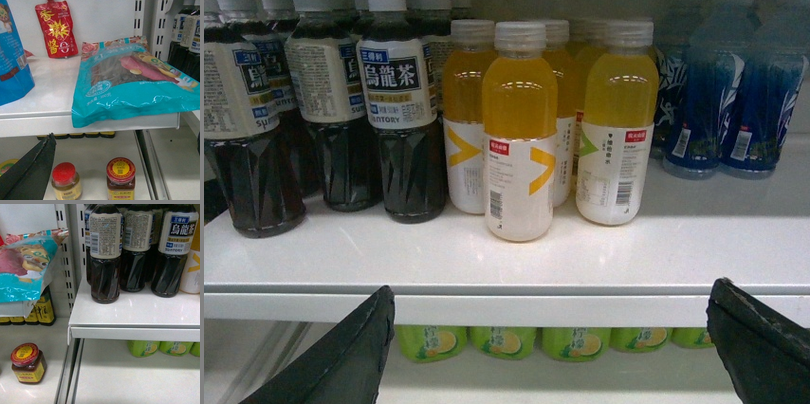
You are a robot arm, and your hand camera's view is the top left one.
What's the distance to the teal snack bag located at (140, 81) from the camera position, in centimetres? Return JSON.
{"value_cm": 25.5}

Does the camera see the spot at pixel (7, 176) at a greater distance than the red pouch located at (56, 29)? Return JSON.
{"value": false}

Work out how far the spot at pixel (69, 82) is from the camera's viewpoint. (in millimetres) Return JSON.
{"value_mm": 373}

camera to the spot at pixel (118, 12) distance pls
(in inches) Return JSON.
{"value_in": 20.2}

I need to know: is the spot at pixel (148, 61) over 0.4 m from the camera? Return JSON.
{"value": false}

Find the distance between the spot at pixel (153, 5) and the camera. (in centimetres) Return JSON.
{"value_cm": 52.6}

